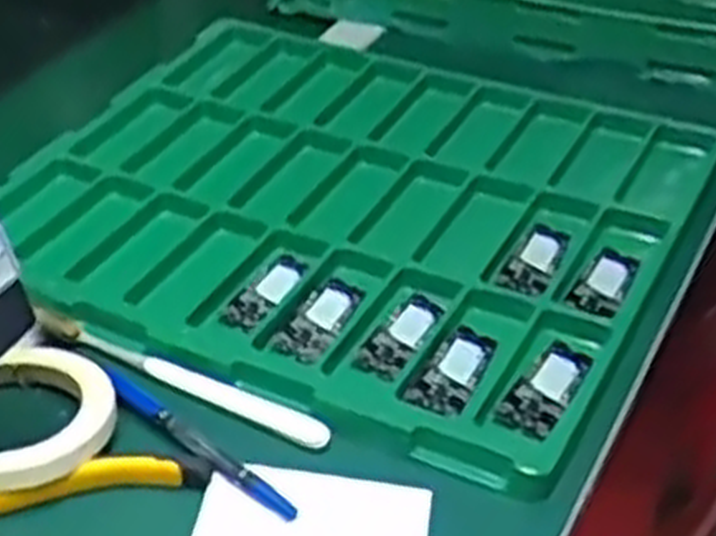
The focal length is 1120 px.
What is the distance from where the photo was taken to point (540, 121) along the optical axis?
2.906 ft

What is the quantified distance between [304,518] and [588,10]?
0.583m

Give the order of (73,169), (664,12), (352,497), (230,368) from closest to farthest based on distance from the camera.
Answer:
(352,497) → (230,368) → (73,169) → (664,12)

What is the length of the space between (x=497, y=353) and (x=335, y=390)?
0.328 feet

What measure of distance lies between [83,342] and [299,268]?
0.481 ft

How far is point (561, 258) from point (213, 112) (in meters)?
0.288

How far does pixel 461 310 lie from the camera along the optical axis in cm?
65.5

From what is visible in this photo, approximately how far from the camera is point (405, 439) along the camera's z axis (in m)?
0.562

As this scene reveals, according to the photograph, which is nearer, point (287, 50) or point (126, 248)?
point (126, 248)

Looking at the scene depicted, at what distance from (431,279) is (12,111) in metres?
1.289

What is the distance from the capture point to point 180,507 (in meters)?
0.534

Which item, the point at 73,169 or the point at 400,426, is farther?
the point at 73,169

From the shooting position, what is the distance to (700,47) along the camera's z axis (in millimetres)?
937

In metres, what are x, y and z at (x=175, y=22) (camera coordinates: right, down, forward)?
(-0.272, -0.365, 1.691)

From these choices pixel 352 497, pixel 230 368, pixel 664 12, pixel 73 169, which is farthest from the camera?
pixel 664 12

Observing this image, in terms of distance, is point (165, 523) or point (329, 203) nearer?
point (165, 523)

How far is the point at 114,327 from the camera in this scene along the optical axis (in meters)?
0.623

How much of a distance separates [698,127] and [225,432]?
44.0cm

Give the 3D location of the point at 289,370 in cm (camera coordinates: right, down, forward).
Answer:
(-3.6, 5.5, 59.9)

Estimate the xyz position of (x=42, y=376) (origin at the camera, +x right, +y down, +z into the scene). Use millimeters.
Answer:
(-169, 58, 585)

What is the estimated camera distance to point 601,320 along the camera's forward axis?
0.652 metres

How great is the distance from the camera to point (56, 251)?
788mm

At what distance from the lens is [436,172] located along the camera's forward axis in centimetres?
79.4
